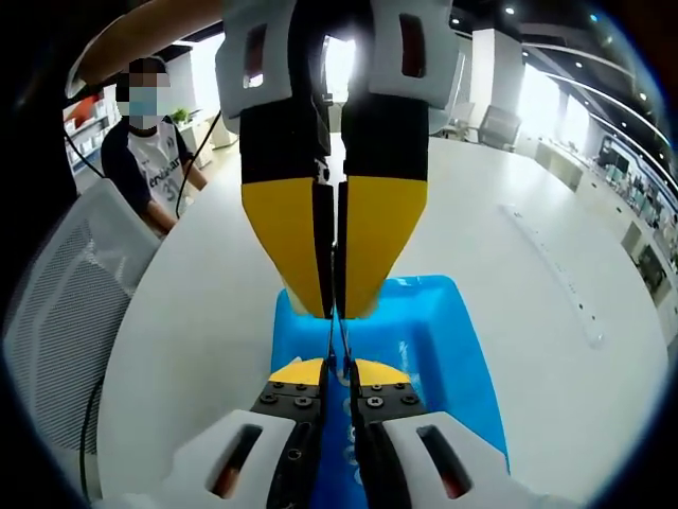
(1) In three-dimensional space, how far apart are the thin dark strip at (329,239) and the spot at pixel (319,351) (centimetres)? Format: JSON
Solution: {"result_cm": 12.1}
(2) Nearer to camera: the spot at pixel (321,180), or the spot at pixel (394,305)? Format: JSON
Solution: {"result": "spot at pixel (321,180)"}
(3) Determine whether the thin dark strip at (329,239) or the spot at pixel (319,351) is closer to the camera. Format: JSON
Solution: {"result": "thin dark strip at (329,239)"}
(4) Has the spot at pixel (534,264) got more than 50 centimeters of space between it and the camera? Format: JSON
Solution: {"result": false}
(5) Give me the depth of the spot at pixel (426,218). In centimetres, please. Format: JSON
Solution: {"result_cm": 28.7}
